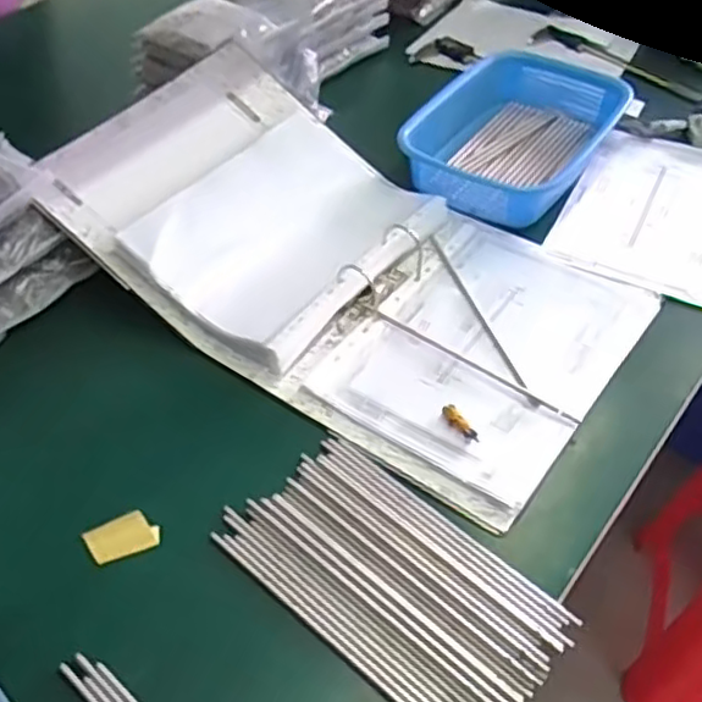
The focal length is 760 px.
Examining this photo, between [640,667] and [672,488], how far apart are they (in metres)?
0.28

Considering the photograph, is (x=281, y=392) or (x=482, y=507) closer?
(x=482, y=507)

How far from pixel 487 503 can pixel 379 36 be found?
2.463 ft

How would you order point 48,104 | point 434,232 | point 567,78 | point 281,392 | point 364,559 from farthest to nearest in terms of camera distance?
point 48,104 > point 567,78 > point 434,232 > point 281,392 > point 364,559

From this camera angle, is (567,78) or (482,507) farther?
(567,78)

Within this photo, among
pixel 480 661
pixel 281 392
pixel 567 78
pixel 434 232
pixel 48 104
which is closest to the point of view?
pixel 480 661

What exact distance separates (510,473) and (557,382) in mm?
113

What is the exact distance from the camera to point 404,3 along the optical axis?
1150 mm

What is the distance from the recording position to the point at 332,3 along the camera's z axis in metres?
1.01

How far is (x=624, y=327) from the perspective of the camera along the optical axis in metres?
0.76

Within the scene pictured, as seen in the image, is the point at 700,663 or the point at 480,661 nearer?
the point at 480,661

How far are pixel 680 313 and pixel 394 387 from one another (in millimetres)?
304

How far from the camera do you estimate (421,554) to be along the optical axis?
0.61 metres

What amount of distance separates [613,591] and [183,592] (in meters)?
0.80

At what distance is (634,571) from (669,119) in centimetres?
69.0

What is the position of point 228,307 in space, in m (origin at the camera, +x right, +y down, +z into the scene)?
(-0.125, -0.045, 0.776)

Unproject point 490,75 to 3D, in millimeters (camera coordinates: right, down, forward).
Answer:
(177, -350, 969)

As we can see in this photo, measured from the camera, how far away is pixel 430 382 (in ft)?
2.37

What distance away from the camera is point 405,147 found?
88.2cm

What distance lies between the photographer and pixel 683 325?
0.76m

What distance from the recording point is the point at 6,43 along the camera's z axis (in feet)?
4.15

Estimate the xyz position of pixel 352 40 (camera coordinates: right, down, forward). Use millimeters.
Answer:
(2, -436, 1070)

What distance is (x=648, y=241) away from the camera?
849 mm
